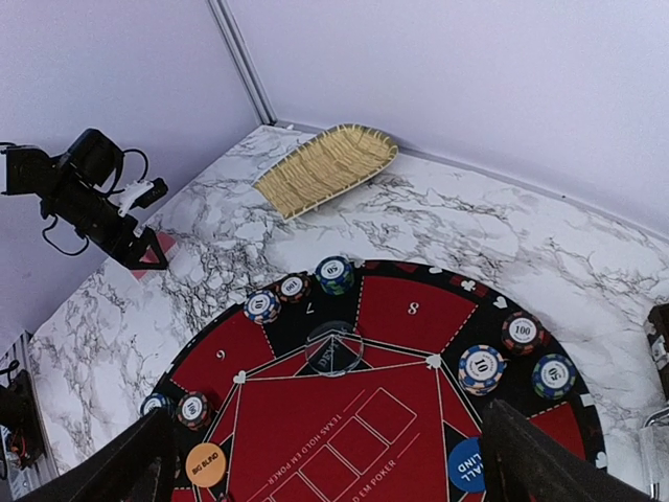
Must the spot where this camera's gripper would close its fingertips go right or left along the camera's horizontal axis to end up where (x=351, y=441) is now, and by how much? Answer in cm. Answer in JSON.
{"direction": "right", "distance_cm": 2.2}

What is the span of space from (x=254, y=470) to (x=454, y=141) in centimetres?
50.0

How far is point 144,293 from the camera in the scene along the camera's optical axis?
515 millimetres

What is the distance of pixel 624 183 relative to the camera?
0.33 m

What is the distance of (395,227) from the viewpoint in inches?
17.95

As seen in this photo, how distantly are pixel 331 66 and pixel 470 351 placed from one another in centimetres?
50.0

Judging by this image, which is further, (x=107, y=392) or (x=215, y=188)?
(x=215, y=188)

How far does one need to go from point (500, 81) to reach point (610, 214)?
0.732ft

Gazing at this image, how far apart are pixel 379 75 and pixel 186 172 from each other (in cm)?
44.7

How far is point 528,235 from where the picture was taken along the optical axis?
384 millimetres

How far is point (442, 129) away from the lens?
1.652 feet

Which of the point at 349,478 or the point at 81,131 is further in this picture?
the point at 81,131

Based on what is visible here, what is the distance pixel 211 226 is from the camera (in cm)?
57.6

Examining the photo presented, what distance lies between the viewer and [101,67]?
516 mm

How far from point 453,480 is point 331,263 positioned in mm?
262

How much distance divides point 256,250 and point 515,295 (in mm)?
341

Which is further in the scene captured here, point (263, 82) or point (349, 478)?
point (263, 82)

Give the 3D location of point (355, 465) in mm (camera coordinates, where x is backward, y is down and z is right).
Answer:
(-276, 190, 26)

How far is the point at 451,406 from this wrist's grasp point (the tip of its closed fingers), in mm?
240

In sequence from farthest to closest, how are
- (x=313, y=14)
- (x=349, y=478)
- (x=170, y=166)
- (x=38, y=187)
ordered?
(x=170, y=166)
(x=313, y=14)
(x=38, y=187)
(x=349, y=478)

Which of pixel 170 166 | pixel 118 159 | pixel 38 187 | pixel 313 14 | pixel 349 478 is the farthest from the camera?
pixel 170 166

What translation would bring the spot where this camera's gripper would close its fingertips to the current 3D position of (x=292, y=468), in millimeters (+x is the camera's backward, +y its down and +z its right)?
(-195, 149, -32)

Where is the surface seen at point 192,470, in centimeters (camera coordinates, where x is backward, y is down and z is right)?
(-30.2, 22.5, -13.5)

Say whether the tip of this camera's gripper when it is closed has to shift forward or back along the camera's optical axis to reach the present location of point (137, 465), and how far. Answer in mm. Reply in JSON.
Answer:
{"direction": "back", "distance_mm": 24}

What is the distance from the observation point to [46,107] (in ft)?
1.53

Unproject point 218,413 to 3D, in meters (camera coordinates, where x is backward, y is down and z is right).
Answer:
(-0.346, 0.175, -0.114)

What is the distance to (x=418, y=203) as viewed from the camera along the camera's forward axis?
47.3cm
